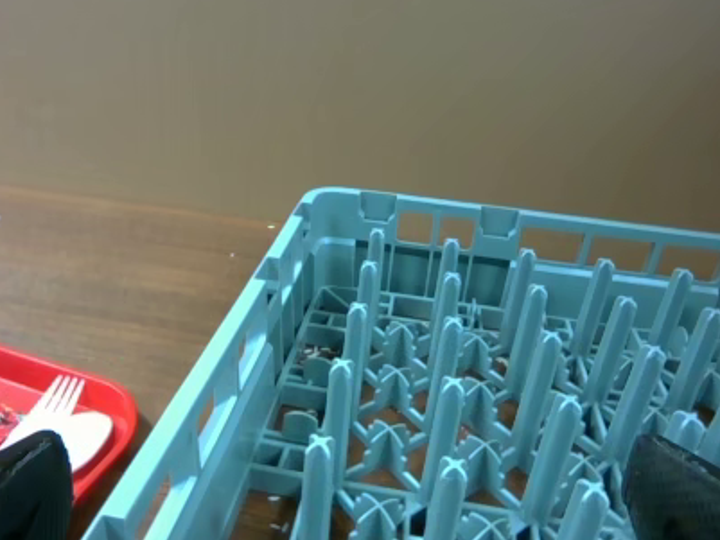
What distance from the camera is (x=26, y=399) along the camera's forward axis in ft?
1.187

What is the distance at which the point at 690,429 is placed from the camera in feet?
1.154

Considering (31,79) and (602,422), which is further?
(31,79)

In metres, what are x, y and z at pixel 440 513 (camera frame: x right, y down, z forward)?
(0.032, 0.098, 0.238)

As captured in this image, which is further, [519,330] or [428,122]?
[428,122]

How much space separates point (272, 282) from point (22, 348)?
0.210m

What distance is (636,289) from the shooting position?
441mm

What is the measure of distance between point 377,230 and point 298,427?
175 mm

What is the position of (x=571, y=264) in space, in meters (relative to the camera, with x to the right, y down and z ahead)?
(0.165, -0.004, 0.459)

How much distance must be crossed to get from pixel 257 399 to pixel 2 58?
1.753 ft

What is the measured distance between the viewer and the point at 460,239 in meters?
0.472

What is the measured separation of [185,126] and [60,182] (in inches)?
7.14

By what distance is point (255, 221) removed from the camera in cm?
64.5

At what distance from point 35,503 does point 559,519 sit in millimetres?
292

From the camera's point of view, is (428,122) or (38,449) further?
(428,122)

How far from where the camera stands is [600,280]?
0.434 m

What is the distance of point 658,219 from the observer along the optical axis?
23.06 inches

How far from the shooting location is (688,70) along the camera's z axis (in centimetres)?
51.9

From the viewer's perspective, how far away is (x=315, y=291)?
469mm

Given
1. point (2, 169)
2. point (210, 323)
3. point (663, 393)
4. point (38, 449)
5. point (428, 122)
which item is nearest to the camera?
point (38, 449)

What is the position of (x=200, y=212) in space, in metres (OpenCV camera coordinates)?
(-0.181, -0.065, 0.653)

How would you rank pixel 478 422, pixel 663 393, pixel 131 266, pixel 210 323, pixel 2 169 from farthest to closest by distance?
pixel 2 169, pixel 131 266, pixel 210 323, pixel 663 393, pixel 478 422

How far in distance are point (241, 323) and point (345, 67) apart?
0.362m
